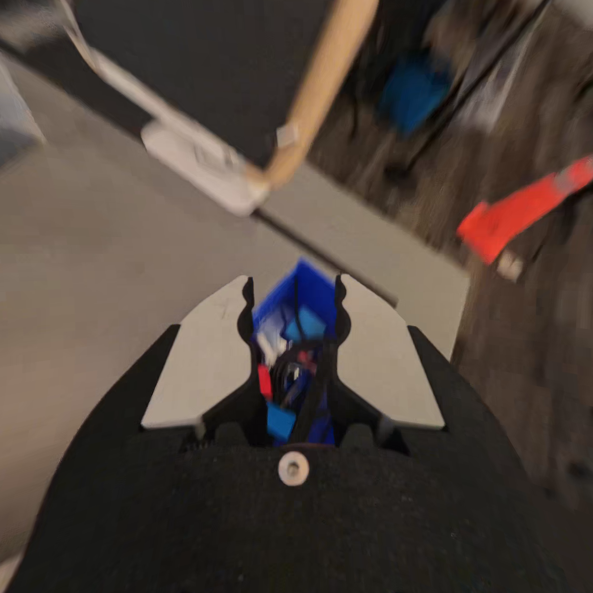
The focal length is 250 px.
Report the depth value at the spot at x=343, y=57. Answer in metres.
Answer:
0.244
How much distance lies between the spot at x=483, y=142 and the spot at x=169, y=354, point to point, in metres?
Answer:
2.745
Tell me how far into the scene the spot at x=540, y=416 sits, measured from the camera. Answer in metres.
Answer:
1.284
Estimate, in the real 3D scene, the distance from the spot at x=523, y=168 to the spot at x=134, y=438. Answer in metres.
Answer:
2.913
What's the depth to the spot at x=483, y=142, in metres?
Answer:
1.985
Tell me how far into the scene the spot at x=169, y=354 sits, measured from the camera. Answer in metres.
Answer:
0.079
